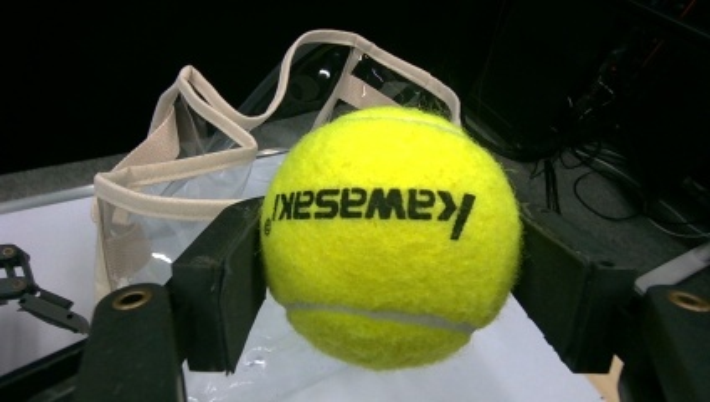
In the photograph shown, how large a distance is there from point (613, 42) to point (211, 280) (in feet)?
6.195

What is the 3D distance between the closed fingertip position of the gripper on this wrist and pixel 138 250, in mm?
162

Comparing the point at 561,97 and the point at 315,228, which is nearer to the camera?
the point at 315,228

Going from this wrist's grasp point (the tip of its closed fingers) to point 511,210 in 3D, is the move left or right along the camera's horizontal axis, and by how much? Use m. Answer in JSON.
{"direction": "right", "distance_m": 0.026}

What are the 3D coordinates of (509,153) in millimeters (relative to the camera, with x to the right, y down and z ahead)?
(692, -210, 1617)

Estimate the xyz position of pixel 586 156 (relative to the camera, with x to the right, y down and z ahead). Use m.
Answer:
(1.078, -0.203, 1.677)

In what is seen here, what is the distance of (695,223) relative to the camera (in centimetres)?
144.0

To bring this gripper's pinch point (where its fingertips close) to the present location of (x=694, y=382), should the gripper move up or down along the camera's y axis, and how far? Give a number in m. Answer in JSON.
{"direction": "down", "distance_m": 0.017}

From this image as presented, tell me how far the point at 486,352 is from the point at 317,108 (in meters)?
0.289

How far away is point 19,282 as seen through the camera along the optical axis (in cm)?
22.2

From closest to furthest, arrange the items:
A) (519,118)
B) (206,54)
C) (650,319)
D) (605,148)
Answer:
(650,319)
(206,54)
(519,118)
(605,148)

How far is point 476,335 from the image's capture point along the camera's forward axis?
1.152 ft

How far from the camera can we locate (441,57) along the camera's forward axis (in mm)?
1470

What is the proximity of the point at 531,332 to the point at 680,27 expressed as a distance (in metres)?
0.844

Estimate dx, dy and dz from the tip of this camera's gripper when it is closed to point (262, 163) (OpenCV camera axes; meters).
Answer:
(-0.127, -0.054, 0.355)

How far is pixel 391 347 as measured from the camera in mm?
74

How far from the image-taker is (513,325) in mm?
363

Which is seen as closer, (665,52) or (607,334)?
(607,334)

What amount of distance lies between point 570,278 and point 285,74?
0.259 metres

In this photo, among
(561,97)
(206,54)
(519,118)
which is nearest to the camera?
(206,54)

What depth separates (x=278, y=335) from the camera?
328 mm

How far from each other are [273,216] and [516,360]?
34.2 centimetres

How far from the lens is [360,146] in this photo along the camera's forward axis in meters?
0.076

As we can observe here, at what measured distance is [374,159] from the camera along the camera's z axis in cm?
7.3

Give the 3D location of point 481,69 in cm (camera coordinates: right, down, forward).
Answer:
(49.4, -50.9, 141.0)

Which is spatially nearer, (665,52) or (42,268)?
(42,268)

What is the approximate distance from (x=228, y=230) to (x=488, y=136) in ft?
5.738
